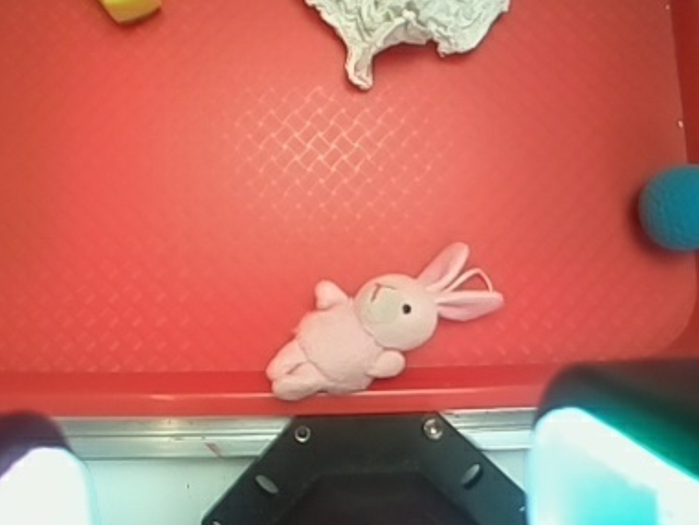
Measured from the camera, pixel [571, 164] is 11.9 in away.
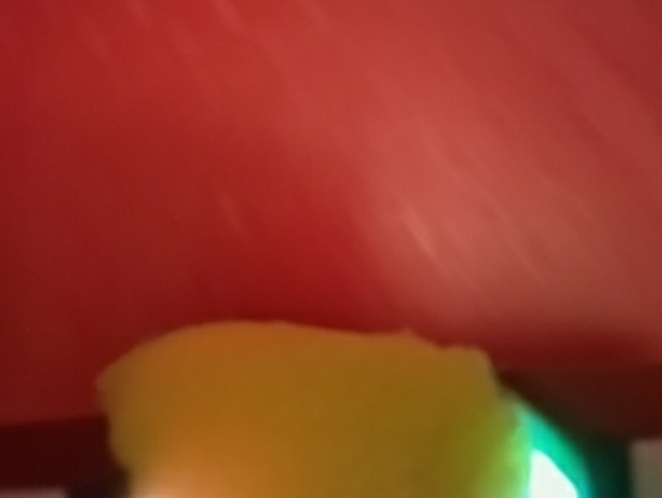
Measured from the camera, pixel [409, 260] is 3.0 in away.
